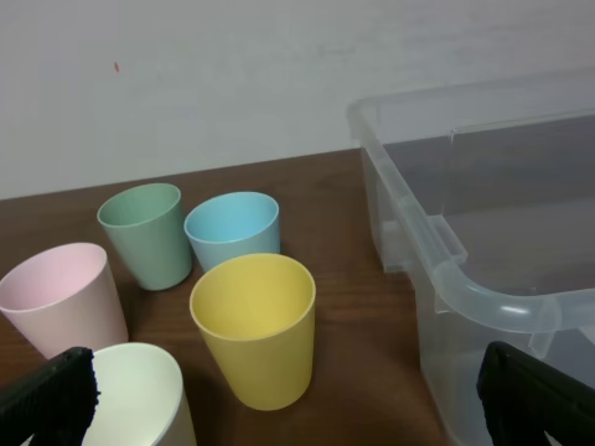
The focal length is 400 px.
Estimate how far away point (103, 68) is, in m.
0.528
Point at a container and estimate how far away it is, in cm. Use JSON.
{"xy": [517, 167], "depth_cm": 39.7}
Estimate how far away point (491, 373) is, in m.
0.080
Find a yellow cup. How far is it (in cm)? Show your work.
Location: (253, 296)
Edges: (252, 254), (252, 406)
Span in the image = 406 − 254 = 152 px
Actual span ≈ 10.0 cm
Distance = focal length × actual span ÷ span in the image = 400 × 10.0 ÷ 152 = 26.3 cm
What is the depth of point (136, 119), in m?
0.564
